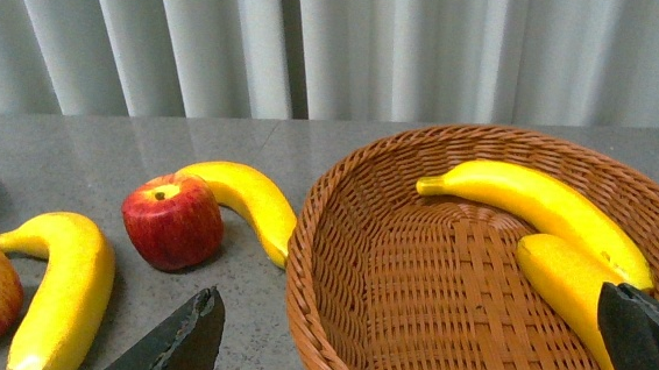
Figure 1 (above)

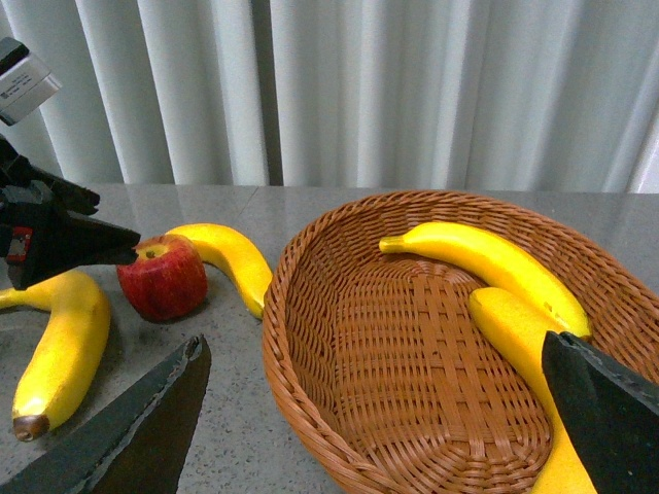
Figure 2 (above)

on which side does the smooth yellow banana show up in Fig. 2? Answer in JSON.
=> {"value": "left"}
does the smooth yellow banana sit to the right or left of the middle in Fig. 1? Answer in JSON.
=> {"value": "right"}
